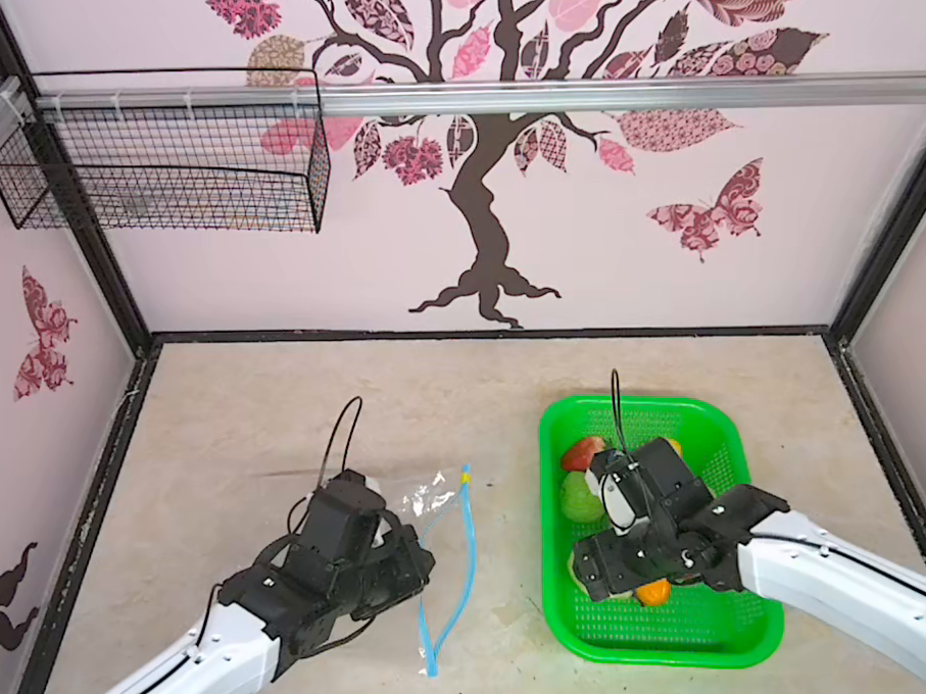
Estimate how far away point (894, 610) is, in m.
0.495
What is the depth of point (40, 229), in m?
0.888
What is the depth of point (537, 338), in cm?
123.5
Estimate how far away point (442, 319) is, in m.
1.256
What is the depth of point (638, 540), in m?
0.749
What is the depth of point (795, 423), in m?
1.119
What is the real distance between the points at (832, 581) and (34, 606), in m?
0.962
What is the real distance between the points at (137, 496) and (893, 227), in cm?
116.4
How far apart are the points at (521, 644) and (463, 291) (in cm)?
58.1
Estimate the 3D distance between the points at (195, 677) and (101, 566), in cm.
55.5
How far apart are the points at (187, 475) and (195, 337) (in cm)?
29.9
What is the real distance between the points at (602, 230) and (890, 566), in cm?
73.1
